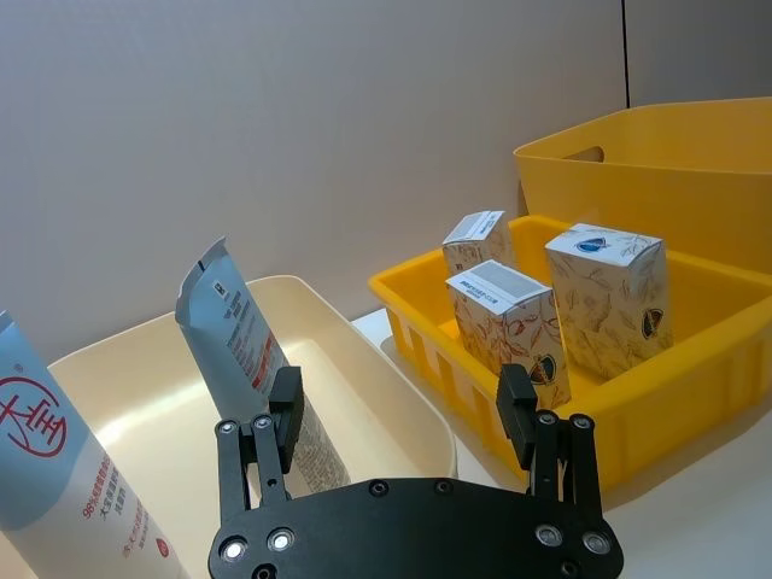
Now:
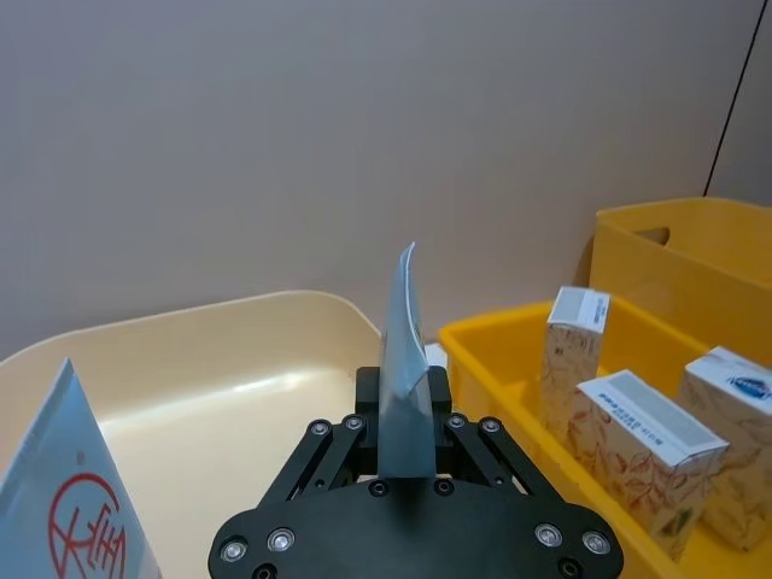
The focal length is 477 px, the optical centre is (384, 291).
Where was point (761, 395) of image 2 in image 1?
[598, 248]
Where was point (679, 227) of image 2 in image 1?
[609, 142]
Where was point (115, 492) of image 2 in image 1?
[54, 396]
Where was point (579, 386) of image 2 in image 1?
[448, 281]
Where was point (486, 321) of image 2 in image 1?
[413, 263]
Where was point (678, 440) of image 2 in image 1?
[510, 296]
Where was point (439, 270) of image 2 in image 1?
[381, 236]
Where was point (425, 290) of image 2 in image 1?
[373, 255]
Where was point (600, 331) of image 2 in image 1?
[482, 238]
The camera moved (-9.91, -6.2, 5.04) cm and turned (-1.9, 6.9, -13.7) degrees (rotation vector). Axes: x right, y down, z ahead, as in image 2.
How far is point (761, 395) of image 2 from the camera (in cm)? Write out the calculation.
In image 1: (598, 248)
Lens distortion: small
Corrected for the turn = (598, 248) rotated by (1.9, -6.9, 13.7) degrees = (539, 278)
Shift in x = 539 − 761 = -222 px
Pixels from centre = 539 − 384 = 155 px
Depth = (focal length × move right − pixels from centre × move ahead) ÷ shift = (477 × (-9.91) − 155 × 5.04) ÷ (-222) = (-4727.07 − 781.2) ÷ (-222) = -5508.27 ÷ (-222) = 24.8 cm
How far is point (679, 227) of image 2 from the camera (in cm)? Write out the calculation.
In image 1: (609, 142)
Lens distortion: small
Corrected for the turn = (609, 142) rotated by (1.9, -6.9, 13.7) degrees = (573, 181)
Shift in x = 573 − 679 = -106 px
Pixels from centre = 573 − 384 = 189 px
Depth = (focal length × move right − pixels from centre × move ahead) ÷ shift = (477 × (-9.91) − 189 × 5.04) ÷ (-106) = (-4727.07 − 952.56) ÷ (-106) = -5679.63 ÷ (-106) = 53.6 cm
